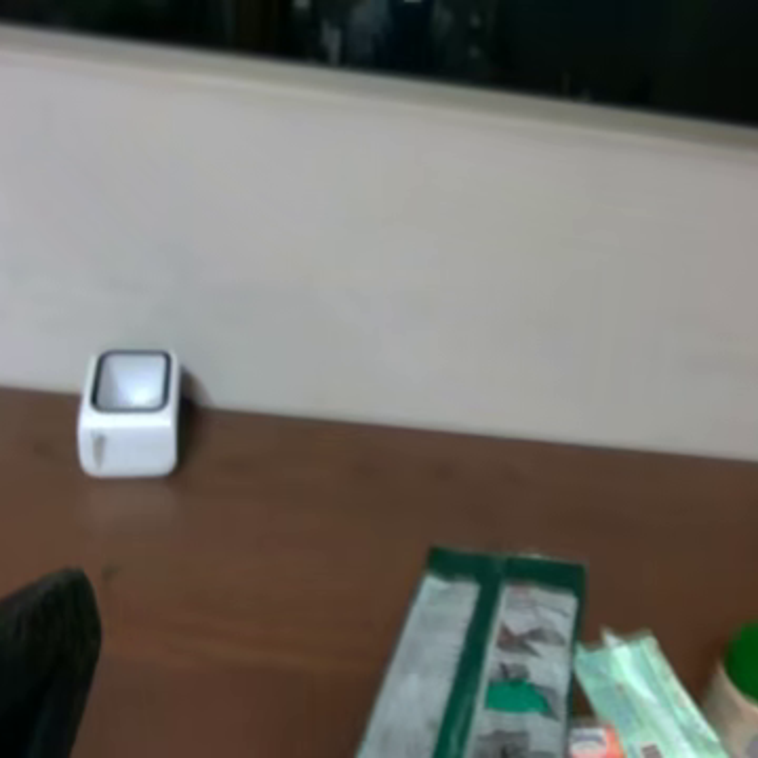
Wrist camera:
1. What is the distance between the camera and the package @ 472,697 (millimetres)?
463 millimeters
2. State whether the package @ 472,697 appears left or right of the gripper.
right
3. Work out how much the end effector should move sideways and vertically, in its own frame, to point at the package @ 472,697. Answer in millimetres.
right 26 millimeters, down 320 millimeters
